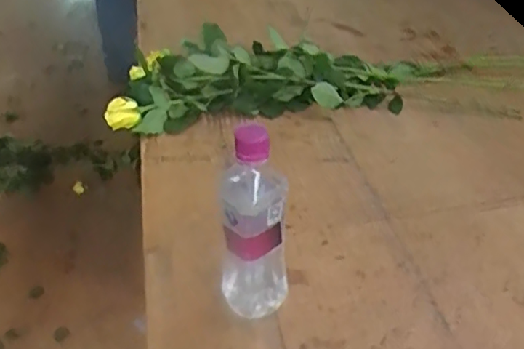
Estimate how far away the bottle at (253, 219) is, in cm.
54.4
